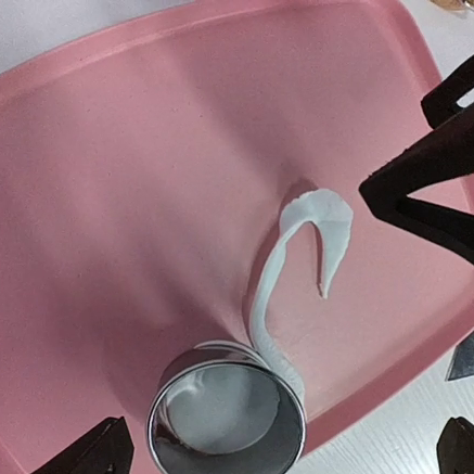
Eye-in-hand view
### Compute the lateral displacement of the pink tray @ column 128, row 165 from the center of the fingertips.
left: 6.9 cm

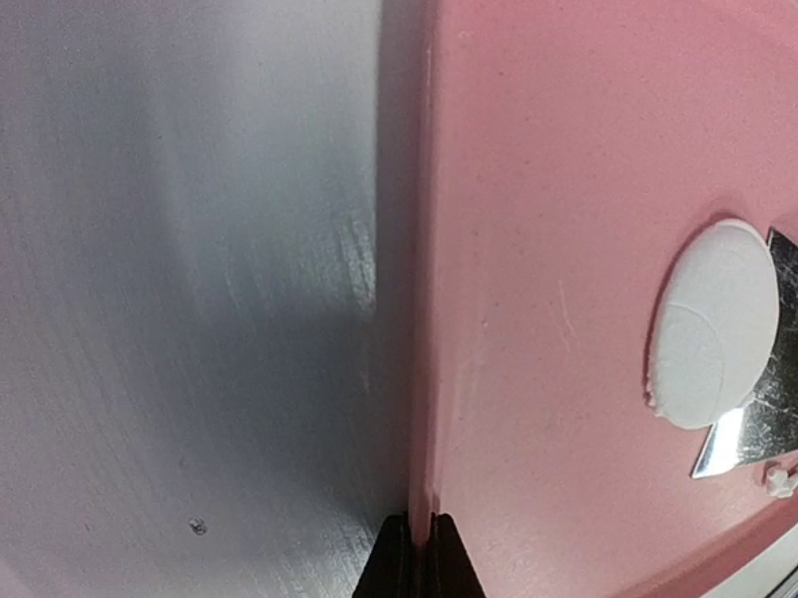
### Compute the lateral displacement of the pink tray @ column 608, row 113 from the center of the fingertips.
right: 3.6 cm

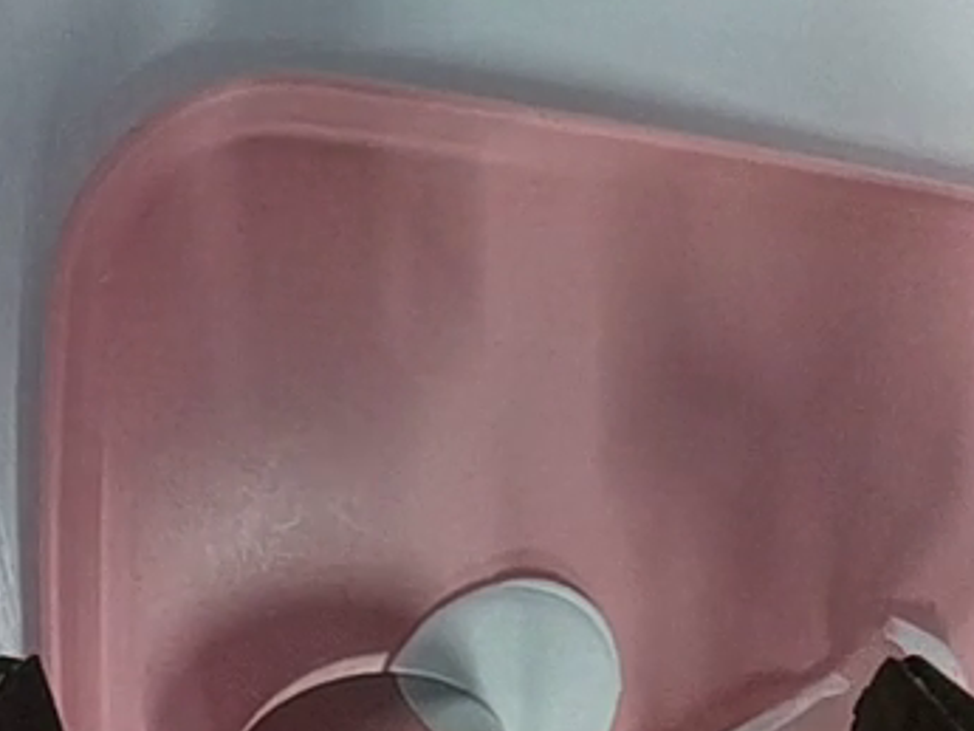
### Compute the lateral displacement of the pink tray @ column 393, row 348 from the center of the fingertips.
left: 1.3 cm

